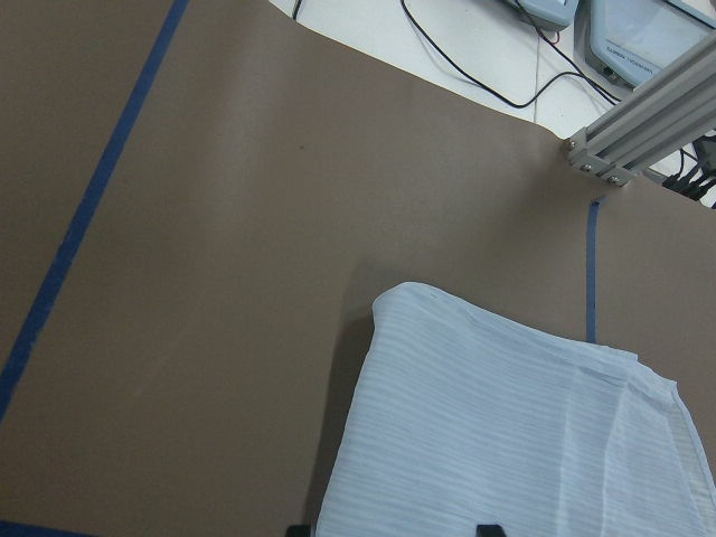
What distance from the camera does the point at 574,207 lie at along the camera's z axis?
0.484 metres

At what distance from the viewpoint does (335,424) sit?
0.340 metres

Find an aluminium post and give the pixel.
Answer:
(628, 134)

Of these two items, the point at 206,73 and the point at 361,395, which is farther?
the point at 206,73

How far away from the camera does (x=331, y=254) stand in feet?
1.247

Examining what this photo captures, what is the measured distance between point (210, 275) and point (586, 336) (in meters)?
0.310

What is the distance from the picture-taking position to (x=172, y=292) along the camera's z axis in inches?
13.01

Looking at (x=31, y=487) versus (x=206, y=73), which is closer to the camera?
(x=31, y=487)

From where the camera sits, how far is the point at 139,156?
0.352m

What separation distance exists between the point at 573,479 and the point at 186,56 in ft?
1.406

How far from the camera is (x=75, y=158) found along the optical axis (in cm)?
33.6

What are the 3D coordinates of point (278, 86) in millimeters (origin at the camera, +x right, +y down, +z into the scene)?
(-64, -146, 411)

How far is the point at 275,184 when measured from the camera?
15.05 inches

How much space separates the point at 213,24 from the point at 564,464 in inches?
17.05

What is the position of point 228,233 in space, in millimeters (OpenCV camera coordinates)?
(-89, -26, 357)

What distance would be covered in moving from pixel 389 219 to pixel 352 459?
0.590ft

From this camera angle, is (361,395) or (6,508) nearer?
(6,508)

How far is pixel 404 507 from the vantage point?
33.3 cm
